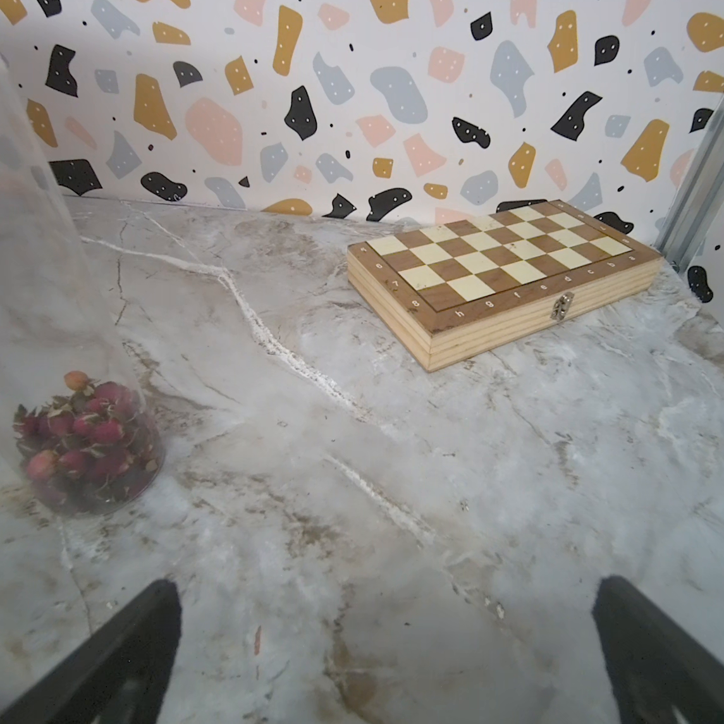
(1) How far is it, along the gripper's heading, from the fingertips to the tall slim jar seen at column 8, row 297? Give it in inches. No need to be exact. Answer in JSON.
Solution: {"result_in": 2}
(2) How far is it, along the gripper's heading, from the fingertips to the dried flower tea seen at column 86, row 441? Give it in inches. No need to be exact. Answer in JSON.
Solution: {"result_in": 3}
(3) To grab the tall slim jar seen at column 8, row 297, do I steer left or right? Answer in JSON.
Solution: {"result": "left"}
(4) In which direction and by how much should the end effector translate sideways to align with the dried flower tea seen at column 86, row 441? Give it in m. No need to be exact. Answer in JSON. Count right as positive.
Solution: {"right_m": -0.13}
